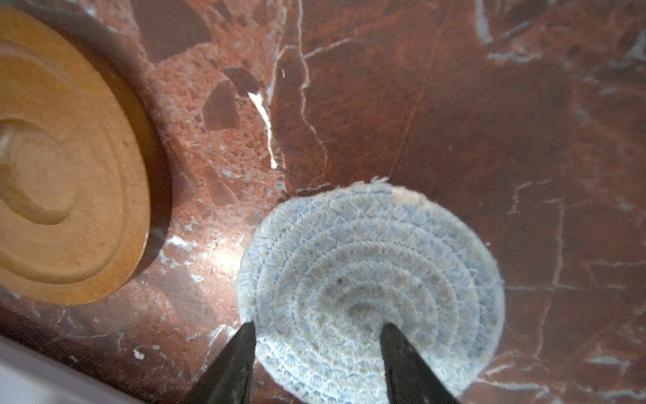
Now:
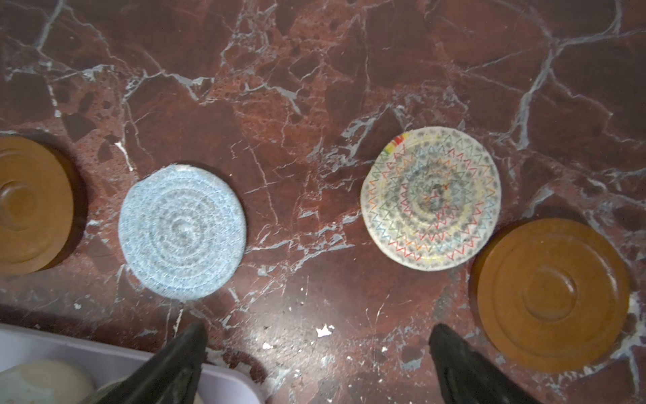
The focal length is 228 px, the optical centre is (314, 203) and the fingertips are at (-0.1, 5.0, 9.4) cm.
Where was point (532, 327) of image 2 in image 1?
out of view
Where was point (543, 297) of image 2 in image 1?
out of view
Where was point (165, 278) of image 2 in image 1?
[311, 377]
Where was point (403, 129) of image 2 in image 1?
out of view
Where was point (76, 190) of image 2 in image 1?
[154, 181]
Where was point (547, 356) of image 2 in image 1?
out of view
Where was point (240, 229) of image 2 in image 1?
[489, 348]
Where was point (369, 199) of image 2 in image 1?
out of view
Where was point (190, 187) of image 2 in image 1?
[412, 245]
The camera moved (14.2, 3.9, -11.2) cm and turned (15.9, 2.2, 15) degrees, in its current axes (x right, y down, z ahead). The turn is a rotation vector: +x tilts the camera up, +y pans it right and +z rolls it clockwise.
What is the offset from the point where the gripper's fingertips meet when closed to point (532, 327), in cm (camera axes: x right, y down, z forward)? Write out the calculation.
Match in image 1: out of view, so can't triangulate
Depth: about 17.4 cm
Right of the camera: about 16.7 cm
Down from the camera: about 8.9 cm
From the fingertips = (right, down, depth) - fingertips = (16.7, 8.9, 17.4) - (-0.1, 5.0, 9.4) = (16.8, 3.9, 8.0) cm
If I closed now, would that point be between the fingertips? no
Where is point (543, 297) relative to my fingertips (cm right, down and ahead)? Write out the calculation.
Match in image 1: out of view, so can't triangulate
Depth: about 17.5 cm
Right of the camera: about 17.7 cm
Down from the camera: about 6.8 cm
From the fingertips = (right, down, depth) - fingertips = (17.7, 6.8, 17.5) - (-0.1, 5.0, 9.4) = (17.8, 1.8, 8.1) cm
If I closed now, would that point be between the fingertips? no
